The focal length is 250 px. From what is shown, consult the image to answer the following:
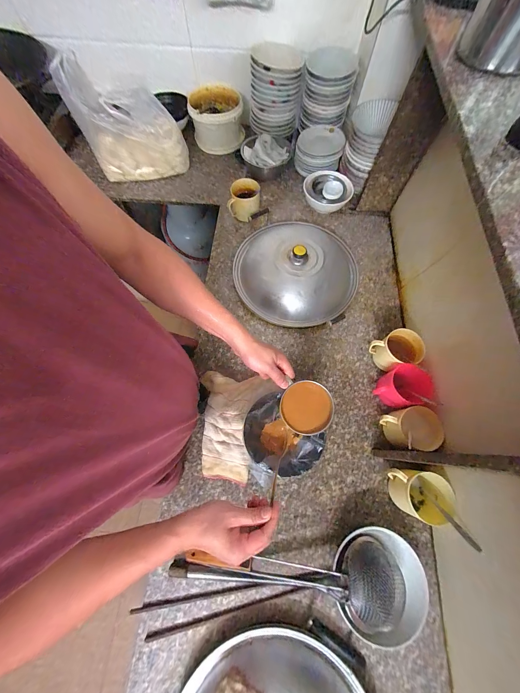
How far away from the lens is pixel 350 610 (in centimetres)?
45.6

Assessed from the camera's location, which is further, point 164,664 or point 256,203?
point 256,203

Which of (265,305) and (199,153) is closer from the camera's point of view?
(265,305)

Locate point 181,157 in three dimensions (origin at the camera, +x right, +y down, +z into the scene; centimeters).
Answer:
(-30.0, -72.4, 94.6)

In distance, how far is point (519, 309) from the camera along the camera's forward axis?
276 mm

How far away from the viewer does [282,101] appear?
0.887m

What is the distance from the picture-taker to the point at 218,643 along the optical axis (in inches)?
18.90

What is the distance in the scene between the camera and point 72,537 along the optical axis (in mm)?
256

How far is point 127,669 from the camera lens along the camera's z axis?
40.09 inches

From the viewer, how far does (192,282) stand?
1.421 ft

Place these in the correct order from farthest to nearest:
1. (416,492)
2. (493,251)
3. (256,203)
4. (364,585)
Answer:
(256,203) > (416,492) > (364,585) > (493,251)

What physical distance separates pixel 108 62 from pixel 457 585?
6.467 feet

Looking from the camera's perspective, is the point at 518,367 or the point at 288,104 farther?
the point at 288,104

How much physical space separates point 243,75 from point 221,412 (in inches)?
46.82

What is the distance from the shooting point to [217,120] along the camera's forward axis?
37.12 inches

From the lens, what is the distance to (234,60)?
35.52 inches

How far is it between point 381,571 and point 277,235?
0.873m

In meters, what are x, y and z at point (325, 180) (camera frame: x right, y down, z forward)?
(0.232, -0.594, 0.885)

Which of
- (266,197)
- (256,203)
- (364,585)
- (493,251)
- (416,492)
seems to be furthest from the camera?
(266,197)

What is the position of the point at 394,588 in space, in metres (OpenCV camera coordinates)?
(0.258, 0.462, 0.473)

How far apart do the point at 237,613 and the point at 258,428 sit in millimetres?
370

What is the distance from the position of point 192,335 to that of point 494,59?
849 millimetres

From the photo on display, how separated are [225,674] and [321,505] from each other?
0.330m
